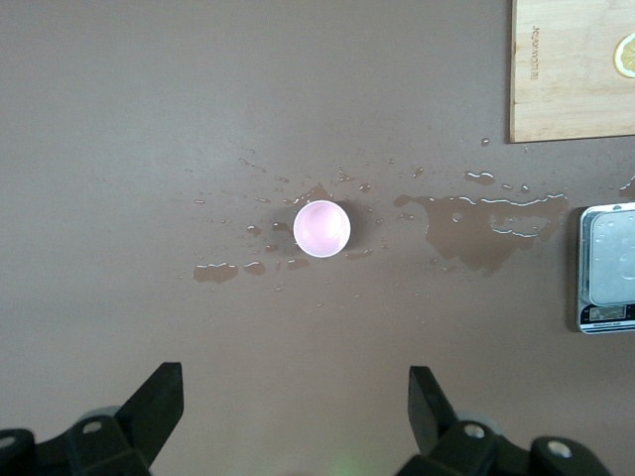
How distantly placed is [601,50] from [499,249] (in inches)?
12.08

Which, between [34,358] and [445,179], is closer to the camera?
[445,179]

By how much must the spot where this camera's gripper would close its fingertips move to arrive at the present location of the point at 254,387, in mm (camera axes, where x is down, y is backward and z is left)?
(187, -494, 103)

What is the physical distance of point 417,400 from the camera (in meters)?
0.139

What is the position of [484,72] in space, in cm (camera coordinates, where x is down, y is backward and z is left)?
(-24.5, -55.3, -23.7)

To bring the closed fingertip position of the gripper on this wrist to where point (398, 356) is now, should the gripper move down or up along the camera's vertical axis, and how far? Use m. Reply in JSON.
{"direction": "down", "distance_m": 0.128}

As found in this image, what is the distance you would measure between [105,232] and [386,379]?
52.0 cm

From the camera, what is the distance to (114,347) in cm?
65.1

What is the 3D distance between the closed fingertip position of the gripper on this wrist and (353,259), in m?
0.453

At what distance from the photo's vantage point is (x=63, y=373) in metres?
0.662

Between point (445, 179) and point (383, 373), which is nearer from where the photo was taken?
point (445, 179)

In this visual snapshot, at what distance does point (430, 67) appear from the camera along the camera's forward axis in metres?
0.554

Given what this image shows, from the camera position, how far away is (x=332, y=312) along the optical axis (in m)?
0.629

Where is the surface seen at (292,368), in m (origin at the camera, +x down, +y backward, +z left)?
(0.213, -0.649, 0.048)

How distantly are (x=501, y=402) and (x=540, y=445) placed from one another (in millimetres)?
647

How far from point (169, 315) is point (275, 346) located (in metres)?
0.184

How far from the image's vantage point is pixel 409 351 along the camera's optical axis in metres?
0.638

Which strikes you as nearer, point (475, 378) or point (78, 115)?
point (78, 115)

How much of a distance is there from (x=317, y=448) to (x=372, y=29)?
688mm

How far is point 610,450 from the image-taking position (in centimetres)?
66.3

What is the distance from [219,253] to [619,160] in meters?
0.627

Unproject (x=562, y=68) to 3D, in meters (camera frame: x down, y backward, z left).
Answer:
(-0.245, -0.537, -0.340)

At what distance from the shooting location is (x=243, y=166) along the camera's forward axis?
23.13 inches

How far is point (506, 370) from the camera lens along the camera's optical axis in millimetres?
640

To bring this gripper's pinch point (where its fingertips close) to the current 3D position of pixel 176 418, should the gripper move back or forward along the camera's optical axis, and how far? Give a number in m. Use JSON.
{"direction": "back", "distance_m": 0.019}
